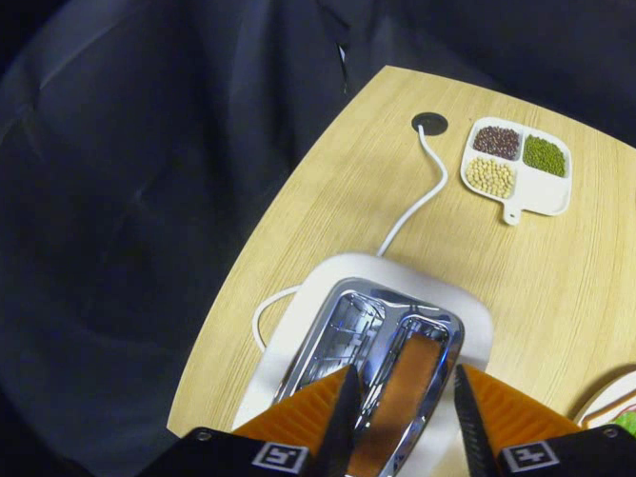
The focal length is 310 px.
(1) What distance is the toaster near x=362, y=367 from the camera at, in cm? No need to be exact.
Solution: It's roughly 16 centimeters from the lens.
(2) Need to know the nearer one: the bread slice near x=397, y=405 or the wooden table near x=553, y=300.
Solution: That's the bread slice.
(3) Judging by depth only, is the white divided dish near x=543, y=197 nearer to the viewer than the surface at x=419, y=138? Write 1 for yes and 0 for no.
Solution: 1
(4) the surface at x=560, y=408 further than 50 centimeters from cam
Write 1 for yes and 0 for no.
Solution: 0
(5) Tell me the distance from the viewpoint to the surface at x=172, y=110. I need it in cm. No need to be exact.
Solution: Estimated at 57 centimeters.
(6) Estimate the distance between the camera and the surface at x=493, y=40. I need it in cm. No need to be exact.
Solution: I'd say 44 centimeters.
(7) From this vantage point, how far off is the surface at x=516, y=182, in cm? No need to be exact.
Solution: It's about 34 centimeters away.
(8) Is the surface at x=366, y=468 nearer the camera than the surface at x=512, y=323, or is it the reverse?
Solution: Going with the surface at x=366, y=468.
